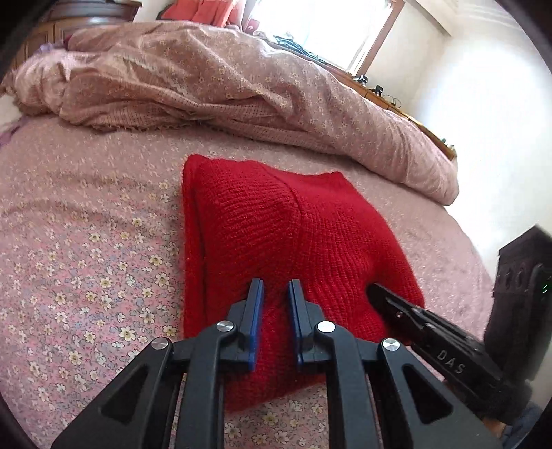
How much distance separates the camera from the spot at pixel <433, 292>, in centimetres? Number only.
28.0
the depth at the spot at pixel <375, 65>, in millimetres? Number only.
1744
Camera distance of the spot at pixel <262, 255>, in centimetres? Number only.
12.4
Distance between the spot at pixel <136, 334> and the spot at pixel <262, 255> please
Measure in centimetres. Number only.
10.8
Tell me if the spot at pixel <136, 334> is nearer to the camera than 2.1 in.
No
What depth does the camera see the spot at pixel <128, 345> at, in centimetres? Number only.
10.4
